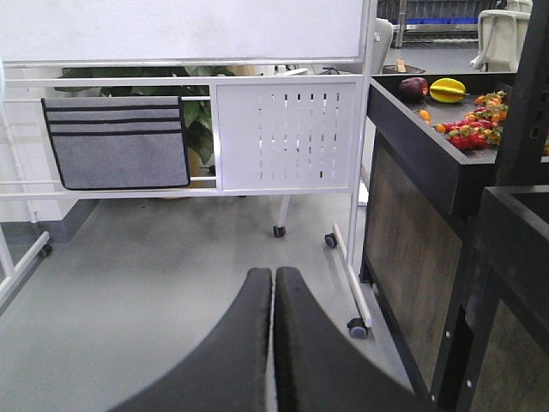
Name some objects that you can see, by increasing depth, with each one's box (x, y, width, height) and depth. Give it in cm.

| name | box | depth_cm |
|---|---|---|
| black display stand | [361, 2, 188, 410] | 86.5 |
| dark red fruit | [449, 136, 21, 14] | 91.6 |
| dark red fruit | [468, 133, 19, 15] | 91.8 |
| yellow fruit | [429, 78, 38, 25] | 125.2 |
| gray fabric panel | [46, 96, 132, 12] | 125.9 |
| dark red fruit | [397, 77, 31, 25] | 126.7 |
| gray fabric panel | [48, 109, 131, 12] | 127.6 |
| white metal rolling rack | [0, 0, 376, 337] | 127.8 |
| white perforated panel | [218, 82, 141, 109] | 128.2 |
| gray fabric panel | [50, 122, 131, 13] | 129.1 |
| gray fabric panel | [52, 134, 137, 56] | 134.0 |

